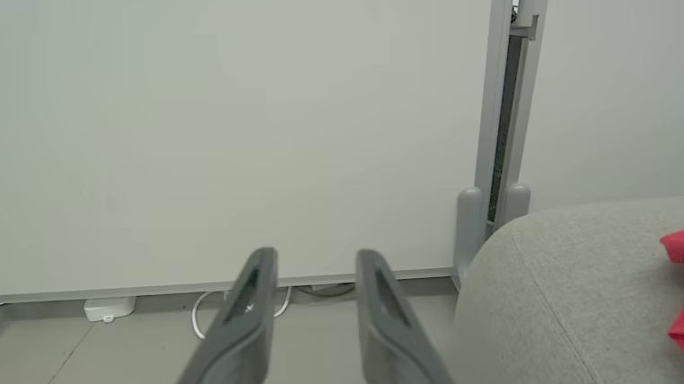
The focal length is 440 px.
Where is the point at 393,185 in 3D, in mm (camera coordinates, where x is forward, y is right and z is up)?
(747, 84, 10)

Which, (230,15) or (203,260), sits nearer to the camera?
(230,15)

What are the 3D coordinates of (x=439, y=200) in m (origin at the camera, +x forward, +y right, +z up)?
(0.762, 0.164, -0.016)

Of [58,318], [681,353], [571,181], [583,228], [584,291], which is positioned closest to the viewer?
[681,353]

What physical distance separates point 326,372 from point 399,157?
14.76 inches

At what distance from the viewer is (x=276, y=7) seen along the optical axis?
629 millimetres

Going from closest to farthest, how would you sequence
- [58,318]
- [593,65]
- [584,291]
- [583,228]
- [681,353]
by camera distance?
[681,353], [584,291], [583,228], [593,65], [58,318]

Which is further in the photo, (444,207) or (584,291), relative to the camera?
(444,207)

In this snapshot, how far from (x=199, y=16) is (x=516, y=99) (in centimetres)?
48.1

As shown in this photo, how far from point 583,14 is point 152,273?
0.819 m

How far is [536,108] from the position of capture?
703 millimetres

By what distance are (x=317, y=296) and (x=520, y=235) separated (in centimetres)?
53.0

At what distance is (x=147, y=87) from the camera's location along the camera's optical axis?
665 mm

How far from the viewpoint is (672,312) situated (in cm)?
28.8

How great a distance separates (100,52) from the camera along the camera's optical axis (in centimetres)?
64.2

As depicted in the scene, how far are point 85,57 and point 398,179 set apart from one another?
512 millimetres

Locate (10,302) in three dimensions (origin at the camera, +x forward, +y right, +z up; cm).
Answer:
(90.0, -73.5, -24.2)

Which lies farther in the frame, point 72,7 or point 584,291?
point 72,7

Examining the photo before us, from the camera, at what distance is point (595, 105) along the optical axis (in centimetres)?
70.3

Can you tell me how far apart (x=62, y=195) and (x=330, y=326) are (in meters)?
0.529

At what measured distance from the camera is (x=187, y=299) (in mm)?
904

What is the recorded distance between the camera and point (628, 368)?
0.263 m

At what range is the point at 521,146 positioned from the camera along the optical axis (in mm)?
729
